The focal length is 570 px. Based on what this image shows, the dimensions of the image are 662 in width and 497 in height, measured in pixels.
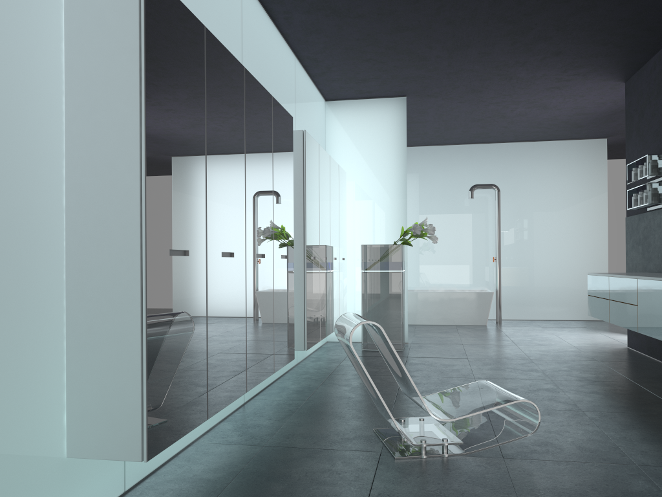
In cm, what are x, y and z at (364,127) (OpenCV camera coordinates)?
(53, -206, 888)

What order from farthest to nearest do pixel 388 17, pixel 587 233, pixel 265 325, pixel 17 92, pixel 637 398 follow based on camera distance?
pixel 587 233 > pixel 388 17 > pixel 637 398 > pixel 265 325 > pixel 17 92

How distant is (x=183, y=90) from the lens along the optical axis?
294 cm

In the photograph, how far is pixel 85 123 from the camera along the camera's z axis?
8.50 feet

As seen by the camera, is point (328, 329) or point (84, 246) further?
point (328, 329)

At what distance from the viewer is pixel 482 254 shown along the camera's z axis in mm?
12288

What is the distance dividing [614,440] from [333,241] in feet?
13.7

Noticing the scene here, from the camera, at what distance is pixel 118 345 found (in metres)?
2.56

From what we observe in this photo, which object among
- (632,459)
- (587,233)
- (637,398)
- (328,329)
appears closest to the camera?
(632,459)

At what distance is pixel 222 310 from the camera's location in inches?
136

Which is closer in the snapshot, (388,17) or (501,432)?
(501,432)

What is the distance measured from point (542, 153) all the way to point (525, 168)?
0.45 m

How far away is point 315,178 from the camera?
20.4 ft

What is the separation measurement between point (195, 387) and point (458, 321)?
879cm

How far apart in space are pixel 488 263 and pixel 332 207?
605 centimetres

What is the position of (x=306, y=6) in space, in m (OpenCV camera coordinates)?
(-0.25, -2.53, 5.71)

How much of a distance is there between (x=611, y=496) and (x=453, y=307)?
8287 mm

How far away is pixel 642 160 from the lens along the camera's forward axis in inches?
277

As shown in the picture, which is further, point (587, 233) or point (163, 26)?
point (587, 233)

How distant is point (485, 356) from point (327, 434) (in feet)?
13.0

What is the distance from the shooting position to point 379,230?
8.84 metres

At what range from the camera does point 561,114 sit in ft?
32.7

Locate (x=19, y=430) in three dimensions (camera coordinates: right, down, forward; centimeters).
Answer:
(-126, 68, 232)
